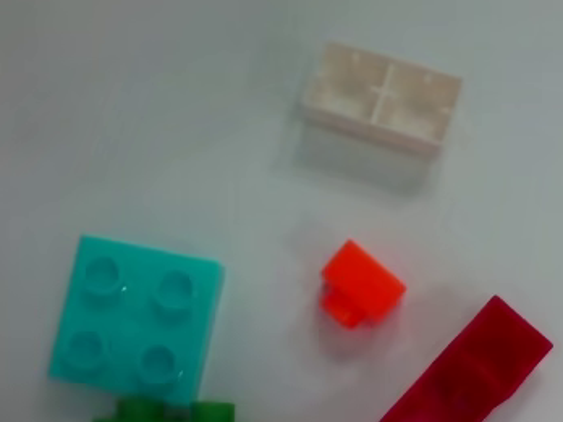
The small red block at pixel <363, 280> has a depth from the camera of 195mm.
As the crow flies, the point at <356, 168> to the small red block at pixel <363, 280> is 30mm.
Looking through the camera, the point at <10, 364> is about 209mm away.
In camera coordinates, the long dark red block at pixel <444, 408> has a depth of 194mm.
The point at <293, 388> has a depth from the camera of 206mm.
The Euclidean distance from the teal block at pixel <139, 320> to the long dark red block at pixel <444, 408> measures 64mm.
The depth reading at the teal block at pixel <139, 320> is 201mm.
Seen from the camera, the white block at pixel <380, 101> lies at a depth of 206mm.
